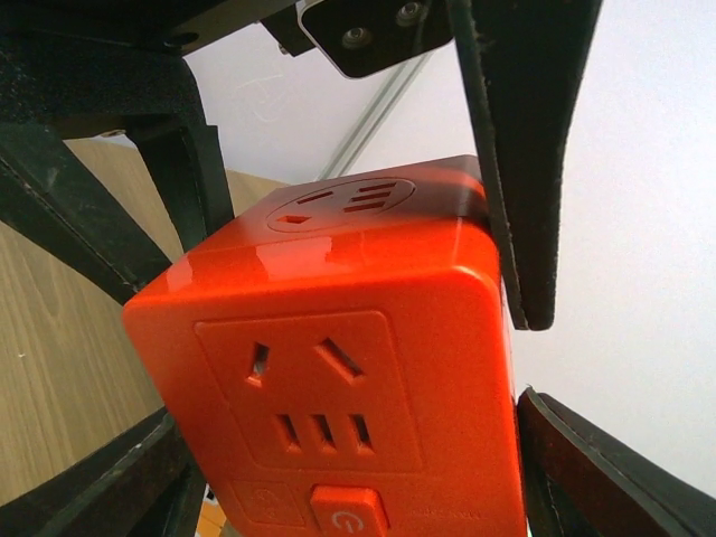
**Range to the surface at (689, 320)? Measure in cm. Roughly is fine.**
About 50 centimetres.

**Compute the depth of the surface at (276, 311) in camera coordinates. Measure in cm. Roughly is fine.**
About 6 centimetres.

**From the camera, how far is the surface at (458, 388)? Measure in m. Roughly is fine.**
About 0.06 metres.

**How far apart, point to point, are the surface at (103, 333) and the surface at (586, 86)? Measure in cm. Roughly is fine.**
About 60 centimetres.

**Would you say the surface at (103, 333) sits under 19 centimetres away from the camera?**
No.

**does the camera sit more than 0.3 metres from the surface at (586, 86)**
Yes.

